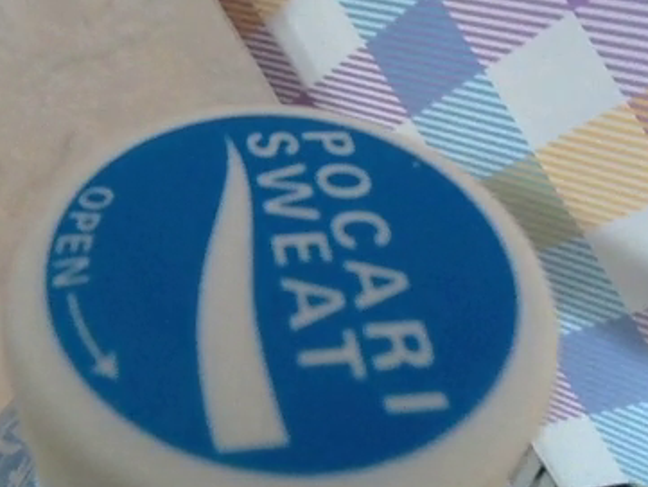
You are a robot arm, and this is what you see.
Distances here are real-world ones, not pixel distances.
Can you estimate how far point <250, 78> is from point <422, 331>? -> 675 mm
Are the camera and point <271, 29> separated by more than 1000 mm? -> nope
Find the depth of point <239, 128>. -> 69 mm
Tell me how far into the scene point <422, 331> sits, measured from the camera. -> 53 mm
